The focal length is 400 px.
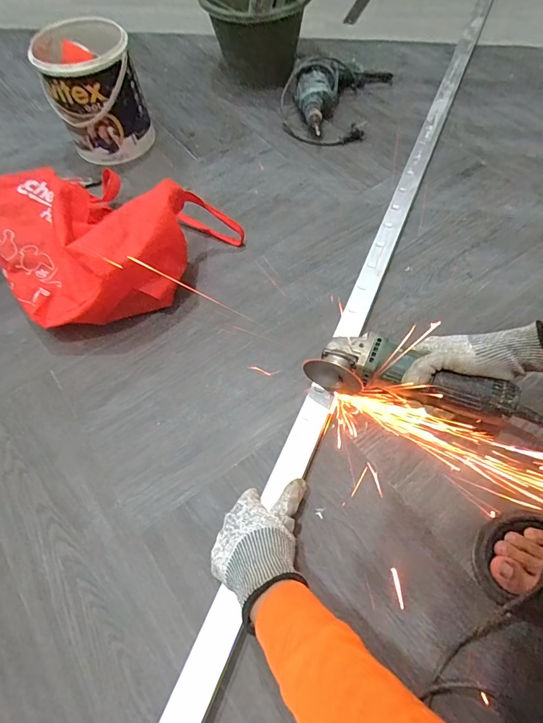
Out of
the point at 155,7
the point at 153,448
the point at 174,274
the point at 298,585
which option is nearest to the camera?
the point at 298,585

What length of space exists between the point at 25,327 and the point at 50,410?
17.2cm

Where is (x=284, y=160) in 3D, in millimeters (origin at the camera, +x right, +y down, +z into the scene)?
(28, -437, 892)

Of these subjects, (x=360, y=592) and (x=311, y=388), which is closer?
(x=360, y=592)

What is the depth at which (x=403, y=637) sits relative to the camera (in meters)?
0.457

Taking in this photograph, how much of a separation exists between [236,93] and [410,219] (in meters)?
0.594

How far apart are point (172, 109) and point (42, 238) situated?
0.532m

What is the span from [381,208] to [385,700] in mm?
771

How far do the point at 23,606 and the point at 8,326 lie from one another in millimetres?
439

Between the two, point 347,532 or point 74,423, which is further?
point 74,423

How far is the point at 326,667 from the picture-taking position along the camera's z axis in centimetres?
26.7

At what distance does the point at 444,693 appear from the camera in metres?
0.426

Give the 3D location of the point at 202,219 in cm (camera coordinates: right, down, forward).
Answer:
(-13.3, -27.2, 78.6)

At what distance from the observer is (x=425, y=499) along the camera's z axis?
53.0cm

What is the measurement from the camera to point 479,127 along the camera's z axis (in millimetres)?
910

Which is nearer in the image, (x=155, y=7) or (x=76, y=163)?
(x=76, y=163)

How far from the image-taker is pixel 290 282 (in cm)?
71.4

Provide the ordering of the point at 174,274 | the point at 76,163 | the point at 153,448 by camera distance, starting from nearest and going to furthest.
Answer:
the point at 153,448
the point at 174,274
the point at 76,163

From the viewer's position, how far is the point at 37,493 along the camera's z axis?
54.9 cm

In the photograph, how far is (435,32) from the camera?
111.0cm

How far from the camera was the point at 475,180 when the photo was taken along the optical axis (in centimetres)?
83.0

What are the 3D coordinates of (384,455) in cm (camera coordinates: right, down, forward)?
(15.9, 13.2, 56.1)

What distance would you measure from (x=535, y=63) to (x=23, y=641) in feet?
5.037
